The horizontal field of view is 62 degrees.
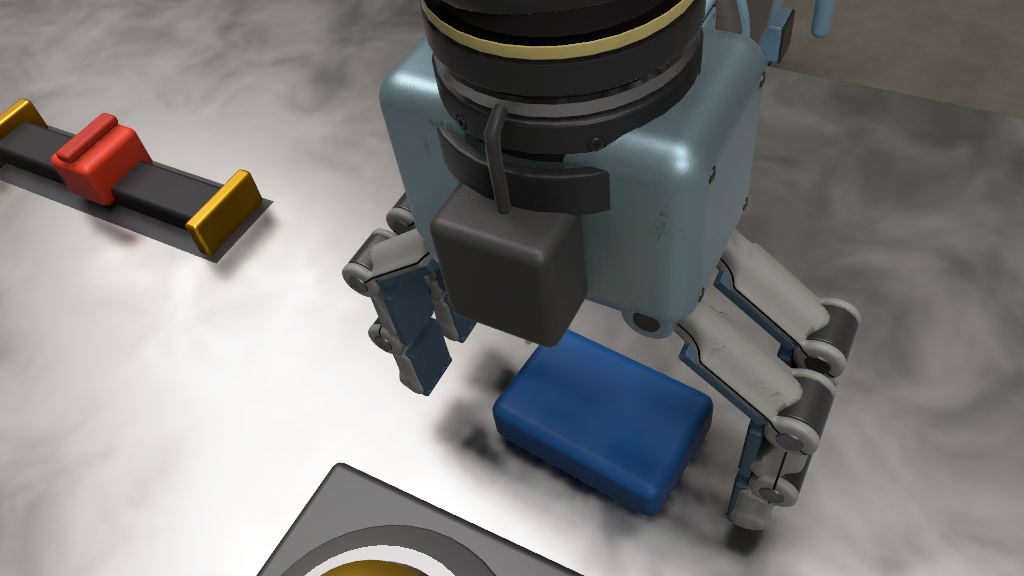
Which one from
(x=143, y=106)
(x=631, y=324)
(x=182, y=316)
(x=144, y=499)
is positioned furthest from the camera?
(x=143, y=106)

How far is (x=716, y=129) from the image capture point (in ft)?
0.612

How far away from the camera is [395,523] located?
0.318 m

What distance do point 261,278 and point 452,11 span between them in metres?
0.271

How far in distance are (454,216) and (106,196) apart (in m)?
0.326

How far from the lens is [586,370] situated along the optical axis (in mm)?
337

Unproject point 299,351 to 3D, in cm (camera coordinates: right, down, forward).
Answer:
(-9.6, 2.9, 38.7)

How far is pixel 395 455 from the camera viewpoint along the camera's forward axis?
347 millimetres

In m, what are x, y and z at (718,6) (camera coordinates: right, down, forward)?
(0.249, -0.339, 1.030)

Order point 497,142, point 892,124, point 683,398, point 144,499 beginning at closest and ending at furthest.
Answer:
point 497,142 < point 683,398 < point 144,499 < point 892,124

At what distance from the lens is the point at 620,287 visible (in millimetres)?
218

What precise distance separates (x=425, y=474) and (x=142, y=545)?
4.48 inches

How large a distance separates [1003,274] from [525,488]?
8.94 inches

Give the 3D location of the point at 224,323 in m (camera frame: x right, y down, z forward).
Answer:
(-0.136, 0.017, 0.403)

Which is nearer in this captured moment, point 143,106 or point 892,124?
point 892,124

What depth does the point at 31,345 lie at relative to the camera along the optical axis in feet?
1.340

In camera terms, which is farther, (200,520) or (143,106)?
(143,106)

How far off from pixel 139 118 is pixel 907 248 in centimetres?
43.2

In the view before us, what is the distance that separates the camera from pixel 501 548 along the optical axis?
12.08 inches

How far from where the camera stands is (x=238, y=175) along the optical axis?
0.436 meters

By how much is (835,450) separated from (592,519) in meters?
0.097

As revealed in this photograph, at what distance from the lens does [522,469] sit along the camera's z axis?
0.337 meters

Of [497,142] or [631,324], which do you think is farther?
[631,324]
